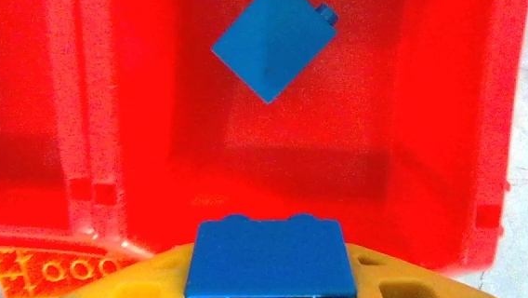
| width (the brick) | 4 cm. |
